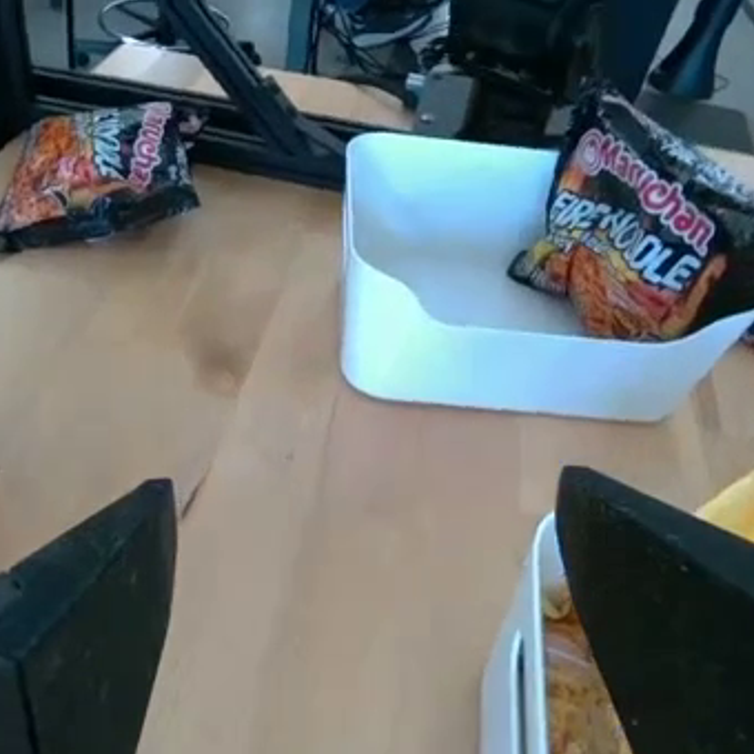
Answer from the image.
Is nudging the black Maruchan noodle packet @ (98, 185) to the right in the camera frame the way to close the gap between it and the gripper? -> yes
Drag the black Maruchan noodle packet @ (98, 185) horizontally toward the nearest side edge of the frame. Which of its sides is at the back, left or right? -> right
